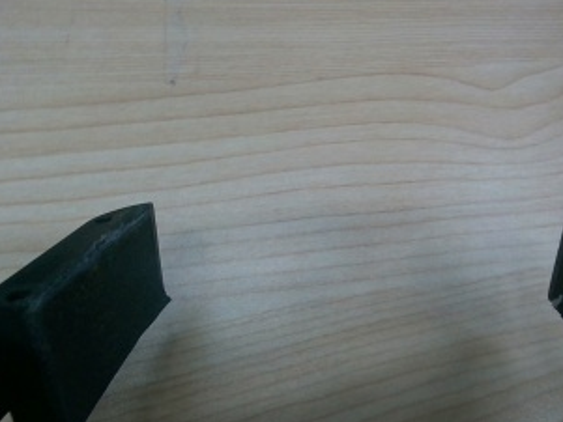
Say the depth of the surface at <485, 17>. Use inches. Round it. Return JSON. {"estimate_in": 7}
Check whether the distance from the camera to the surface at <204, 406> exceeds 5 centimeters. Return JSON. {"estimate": true}
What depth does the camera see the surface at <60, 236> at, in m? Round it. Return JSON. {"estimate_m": 0.12}
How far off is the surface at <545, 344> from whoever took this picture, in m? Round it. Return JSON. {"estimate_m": 0.10}
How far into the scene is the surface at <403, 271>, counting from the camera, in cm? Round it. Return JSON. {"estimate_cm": 11}
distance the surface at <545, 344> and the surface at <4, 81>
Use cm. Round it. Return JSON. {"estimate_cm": 19}
